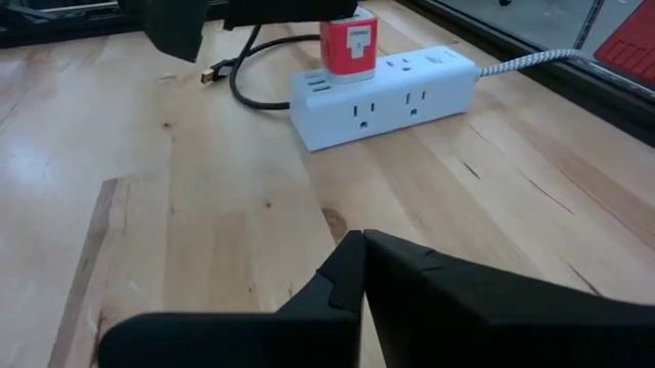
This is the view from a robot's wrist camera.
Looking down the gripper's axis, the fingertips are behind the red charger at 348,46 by 4.9 inches.
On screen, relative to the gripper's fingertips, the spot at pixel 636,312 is lower.
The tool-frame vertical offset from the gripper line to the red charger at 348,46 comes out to 2.5 inches up.
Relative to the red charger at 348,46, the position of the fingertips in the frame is lower.
